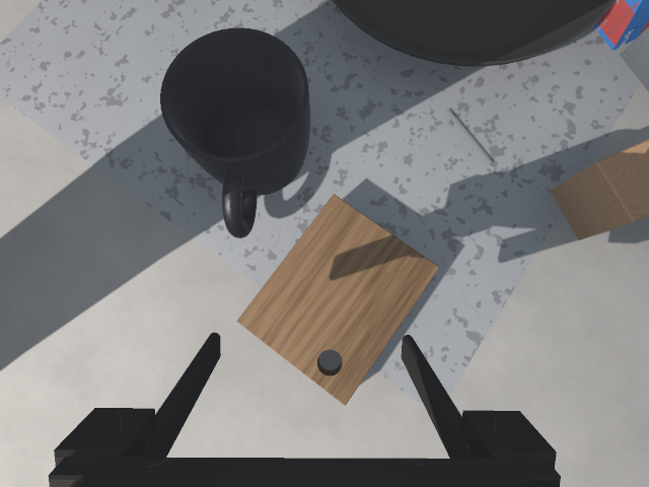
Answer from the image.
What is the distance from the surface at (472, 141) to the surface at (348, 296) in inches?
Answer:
5.6 inches
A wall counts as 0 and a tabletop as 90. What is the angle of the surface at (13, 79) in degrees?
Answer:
90 degrees
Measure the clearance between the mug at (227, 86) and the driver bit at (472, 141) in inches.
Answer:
3.9 inches
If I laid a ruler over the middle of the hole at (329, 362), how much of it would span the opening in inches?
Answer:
0.6 inches
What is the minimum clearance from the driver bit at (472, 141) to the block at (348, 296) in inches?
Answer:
3.4 inches
